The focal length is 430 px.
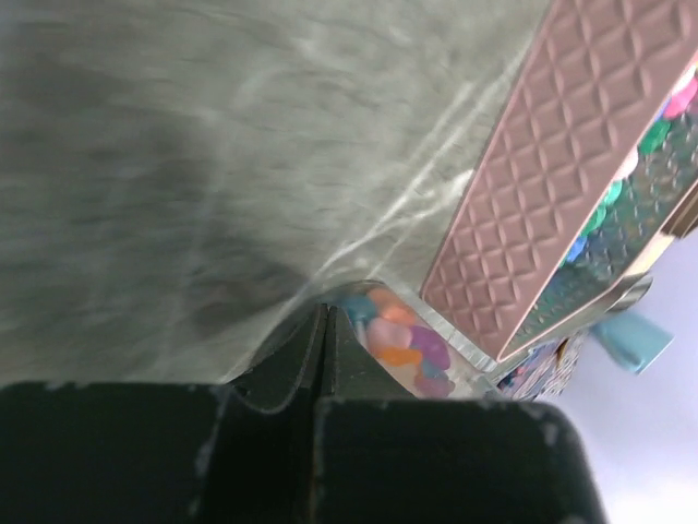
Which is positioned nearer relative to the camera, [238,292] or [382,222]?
[238,292]

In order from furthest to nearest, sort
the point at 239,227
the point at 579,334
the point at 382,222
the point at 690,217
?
the point at 579,334 > the point at 690,217 > the point at 382,222 > the point at 239,227

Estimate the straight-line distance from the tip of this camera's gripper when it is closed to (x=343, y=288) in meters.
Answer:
0.03

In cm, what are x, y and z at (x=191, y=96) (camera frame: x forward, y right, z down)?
(9.3, -3.4, -3.7)

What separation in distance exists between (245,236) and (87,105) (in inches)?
2.14

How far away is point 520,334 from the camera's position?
0.23m

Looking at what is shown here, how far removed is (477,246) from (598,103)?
73mm

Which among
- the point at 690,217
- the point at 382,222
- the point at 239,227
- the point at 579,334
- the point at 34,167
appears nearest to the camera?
the point at 34,167

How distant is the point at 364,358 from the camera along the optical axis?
9.6cm

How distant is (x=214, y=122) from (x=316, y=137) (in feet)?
0.10

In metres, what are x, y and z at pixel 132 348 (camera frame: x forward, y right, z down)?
(0.125, -0.063, 0.025)

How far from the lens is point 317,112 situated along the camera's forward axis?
0.12m

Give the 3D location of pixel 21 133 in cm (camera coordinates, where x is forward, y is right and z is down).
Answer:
(7.8, -6.0, -2.4)

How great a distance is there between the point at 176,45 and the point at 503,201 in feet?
0.46

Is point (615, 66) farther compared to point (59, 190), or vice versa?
point (615, 66)

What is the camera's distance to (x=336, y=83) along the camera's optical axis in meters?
0.11

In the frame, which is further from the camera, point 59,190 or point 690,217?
point 690,217

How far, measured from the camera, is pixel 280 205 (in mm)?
128

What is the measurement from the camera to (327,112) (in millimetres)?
118

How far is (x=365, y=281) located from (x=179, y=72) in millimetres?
115

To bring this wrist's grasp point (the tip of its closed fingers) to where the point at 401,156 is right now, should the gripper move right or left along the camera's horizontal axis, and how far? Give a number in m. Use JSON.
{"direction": "right", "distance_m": 0.025}

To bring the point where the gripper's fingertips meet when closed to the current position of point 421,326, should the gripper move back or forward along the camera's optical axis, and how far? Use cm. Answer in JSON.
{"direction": "forward", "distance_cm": 2.2}

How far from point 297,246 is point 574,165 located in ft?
0.35

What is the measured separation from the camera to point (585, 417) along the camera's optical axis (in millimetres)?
813

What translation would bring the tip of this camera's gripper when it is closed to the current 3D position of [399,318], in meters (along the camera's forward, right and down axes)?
(0.022, 0.027, 0.004)

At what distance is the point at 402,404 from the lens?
33mm

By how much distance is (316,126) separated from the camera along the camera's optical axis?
11.9cm
